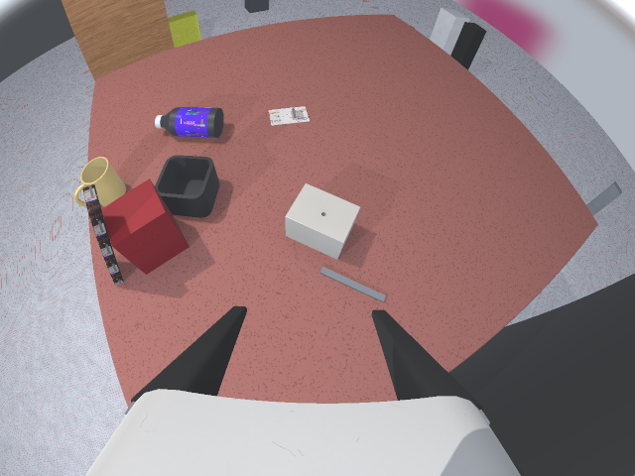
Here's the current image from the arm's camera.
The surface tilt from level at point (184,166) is 90 degrees.
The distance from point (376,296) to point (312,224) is 15.3 centimetres.
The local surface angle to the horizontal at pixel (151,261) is 90 degrees.
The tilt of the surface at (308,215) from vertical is 90 degrees.
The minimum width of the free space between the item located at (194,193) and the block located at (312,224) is 14.2 centimetres.
